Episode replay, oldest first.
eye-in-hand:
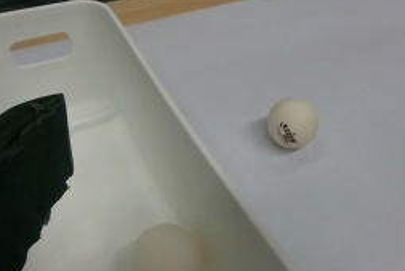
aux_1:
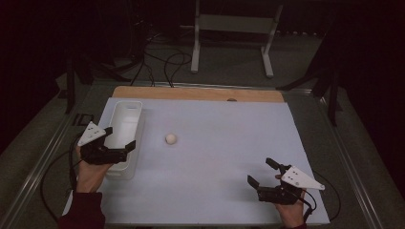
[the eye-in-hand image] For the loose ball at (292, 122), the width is 3.9 cm.
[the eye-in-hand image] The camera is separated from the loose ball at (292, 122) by 26.1 cm.
